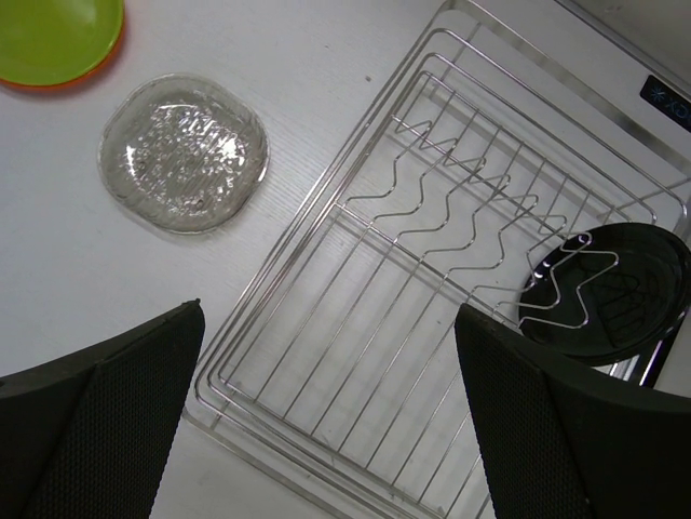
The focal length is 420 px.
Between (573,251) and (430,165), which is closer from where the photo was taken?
(573,251)

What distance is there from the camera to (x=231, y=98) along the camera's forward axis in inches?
16.25

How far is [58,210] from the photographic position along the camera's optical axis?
0.392m

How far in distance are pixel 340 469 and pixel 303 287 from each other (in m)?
0.179

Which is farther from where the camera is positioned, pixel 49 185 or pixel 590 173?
pixel 590 173

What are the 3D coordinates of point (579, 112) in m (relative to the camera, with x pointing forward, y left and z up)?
(0.479, -0.268, 0.175)

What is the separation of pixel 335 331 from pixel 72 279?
25.0cm

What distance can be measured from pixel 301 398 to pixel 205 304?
12.9 centimetres

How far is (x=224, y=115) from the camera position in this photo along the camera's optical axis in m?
0.412

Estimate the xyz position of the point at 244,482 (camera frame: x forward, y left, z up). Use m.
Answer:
(0.392, 0.095, -0.203)

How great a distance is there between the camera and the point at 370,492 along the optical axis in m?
0.401

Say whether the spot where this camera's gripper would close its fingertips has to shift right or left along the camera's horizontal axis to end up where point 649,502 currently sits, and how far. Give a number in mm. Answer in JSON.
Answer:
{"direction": "right", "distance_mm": 49}

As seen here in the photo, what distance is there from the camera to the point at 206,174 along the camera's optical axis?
1.333 ft

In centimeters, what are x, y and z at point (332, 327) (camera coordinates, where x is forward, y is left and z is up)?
(41.8, 1.3, -6.0)

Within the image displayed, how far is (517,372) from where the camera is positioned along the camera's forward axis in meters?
0.096

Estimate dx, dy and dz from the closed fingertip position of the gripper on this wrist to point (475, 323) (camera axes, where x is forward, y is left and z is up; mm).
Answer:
(-23, -45, -1)

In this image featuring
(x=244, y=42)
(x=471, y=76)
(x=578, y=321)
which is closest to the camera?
(x=578, y=321)

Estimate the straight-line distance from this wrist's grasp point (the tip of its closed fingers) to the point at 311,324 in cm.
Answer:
27.0

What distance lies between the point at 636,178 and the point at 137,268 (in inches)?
21.52

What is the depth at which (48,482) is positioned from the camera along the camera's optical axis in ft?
0.237

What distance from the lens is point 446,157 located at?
0.450m

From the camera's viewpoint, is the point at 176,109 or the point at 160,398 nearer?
the point at 160,398

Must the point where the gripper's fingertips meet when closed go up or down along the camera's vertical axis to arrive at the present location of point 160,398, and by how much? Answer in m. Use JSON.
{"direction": "down", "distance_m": 0.020}

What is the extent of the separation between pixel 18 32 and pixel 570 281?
1.881 ft

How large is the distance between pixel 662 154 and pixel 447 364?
0.905 ft

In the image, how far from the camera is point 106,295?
1.283ft

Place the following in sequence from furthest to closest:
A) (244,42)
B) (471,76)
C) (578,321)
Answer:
(471,76) > (244,42) > (578,321)
